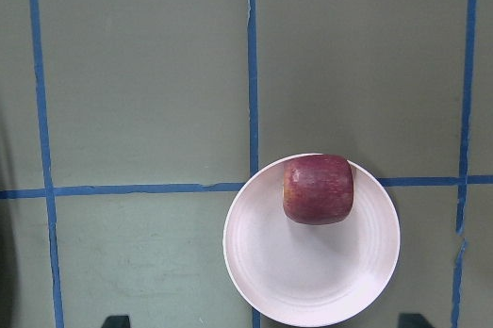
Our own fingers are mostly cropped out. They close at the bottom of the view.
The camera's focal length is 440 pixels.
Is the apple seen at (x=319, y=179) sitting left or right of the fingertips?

right

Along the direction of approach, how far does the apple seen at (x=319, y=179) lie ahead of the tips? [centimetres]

28.8 centimetres

